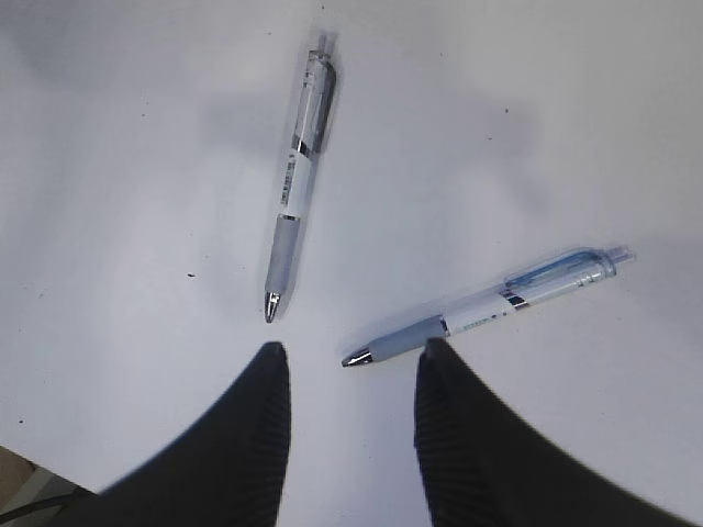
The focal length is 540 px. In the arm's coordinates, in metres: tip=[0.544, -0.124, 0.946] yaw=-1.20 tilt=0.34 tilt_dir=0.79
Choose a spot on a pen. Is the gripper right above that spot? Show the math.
Pen: at (579, 268)
Spot straight below the gripper: (385, 257)
Error right in the picture ~ 0.092 m
Error up in the picture ~ -0.003 m
Picture right, in the arm's axes = (cos(yaw), sin(yaw)) = (cos(-1.20), sin(-1.20)) = (0.362, -0.932)
Picture up, in the arm's axes = (-sin(yaw), cos(yaw)) = (0.932, 0.362)
Move = error right * picture right + error up * picture up = 0.092 * (0.362, -0.932) + (-0.003) * (0.932, 0.362) = (0.031, -0.087) m
Goal = tip + move = (0.544, -0.124) + (0.031, -0.087) = (0.575, -0.211) m
Length of the move = sqrt(0.031**2 + (-0.087)**2) = 0.092 m
Lined up (within 0.02 m)? 0.092 >= 0.02, so no
